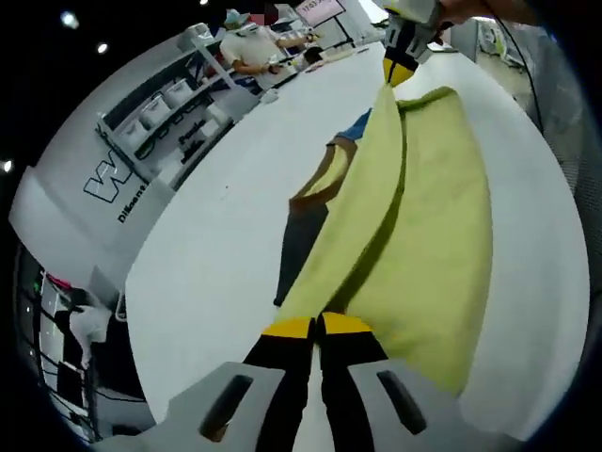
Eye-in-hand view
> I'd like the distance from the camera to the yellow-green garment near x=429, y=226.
Around 14.1 centimetres.
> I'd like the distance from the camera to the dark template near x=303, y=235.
Around 20.8 centimetres.
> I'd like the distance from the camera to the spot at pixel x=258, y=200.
Around 31.0 centimetres.
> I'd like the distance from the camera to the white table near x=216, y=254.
Around 28.3 centimetres.
